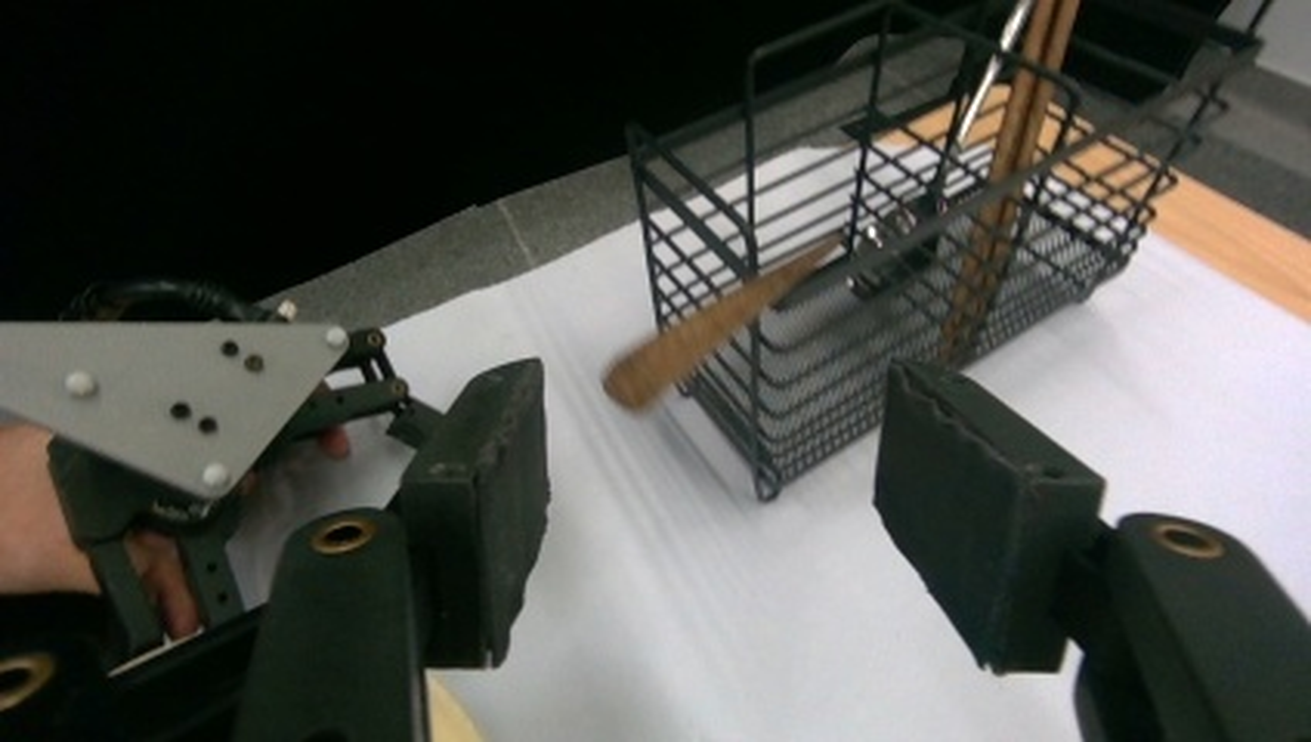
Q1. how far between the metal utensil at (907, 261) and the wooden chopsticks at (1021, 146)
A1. 2.4 inches

